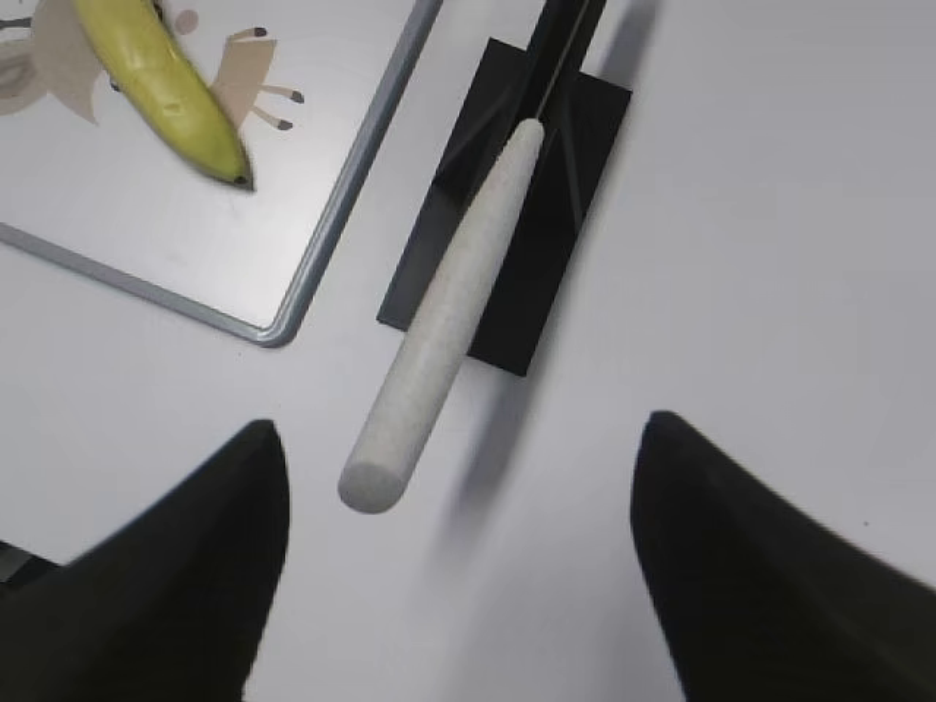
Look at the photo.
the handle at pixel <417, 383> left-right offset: 1.2 centimeters left
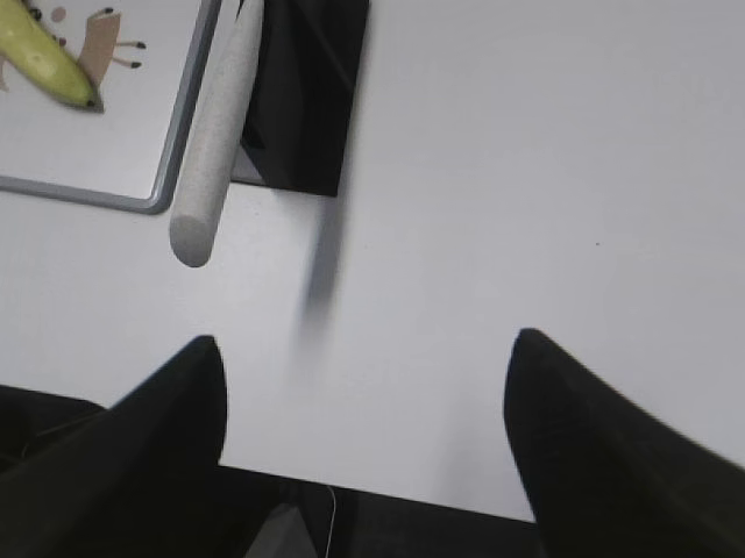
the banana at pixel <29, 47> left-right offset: 21.7 centimeters left
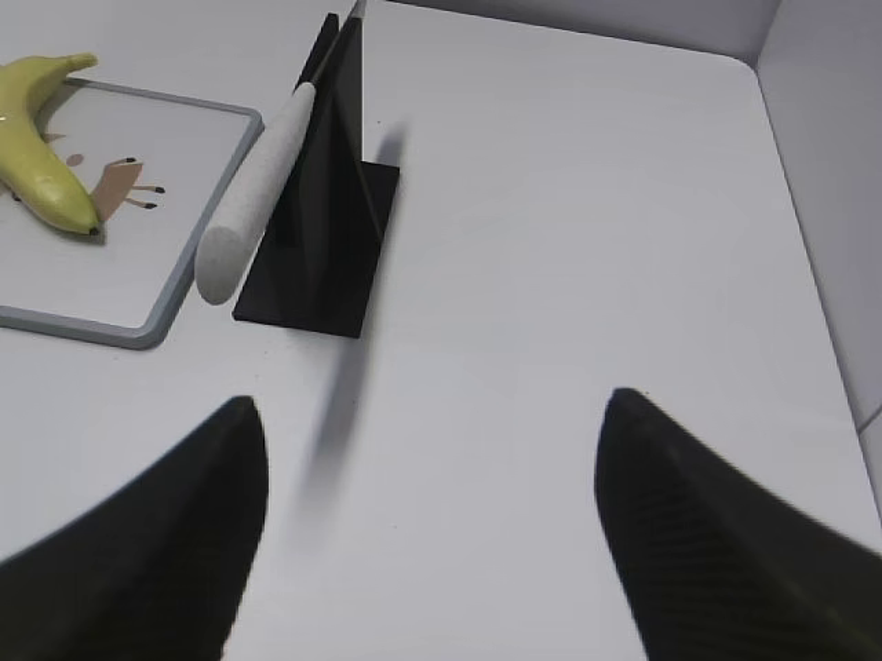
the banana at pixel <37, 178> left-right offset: 23.9 centimeters left
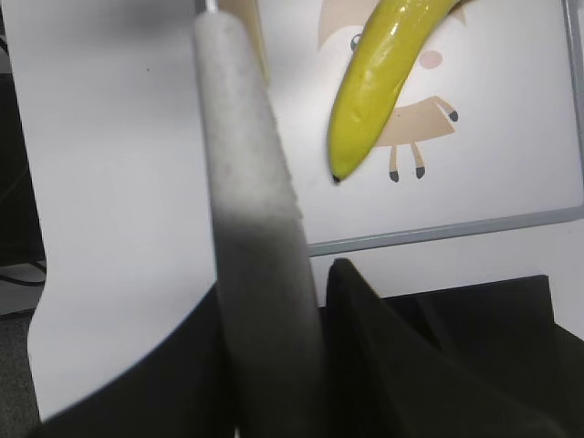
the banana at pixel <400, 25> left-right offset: 6.3 centimeters right
